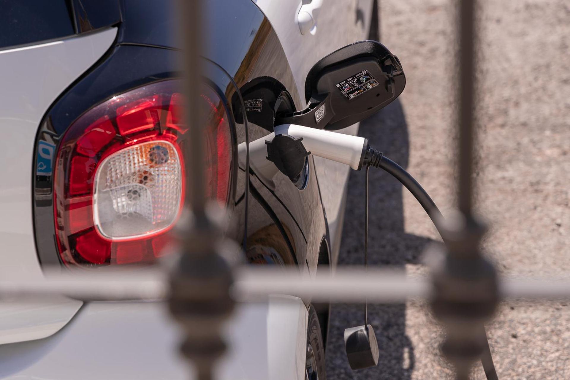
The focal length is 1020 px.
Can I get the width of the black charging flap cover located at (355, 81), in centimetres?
17.2 centimetres.

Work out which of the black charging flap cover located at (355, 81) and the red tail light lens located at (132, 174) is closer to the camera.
The red tail light lens.

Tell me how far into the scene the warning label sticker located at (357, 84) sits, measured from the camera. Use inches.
69.4 inches.

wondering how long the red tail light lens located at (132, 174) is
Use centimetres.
30.8 centimetres.

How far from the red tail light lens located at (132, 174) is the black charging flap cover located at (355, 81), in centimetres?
52.2 centimetres.

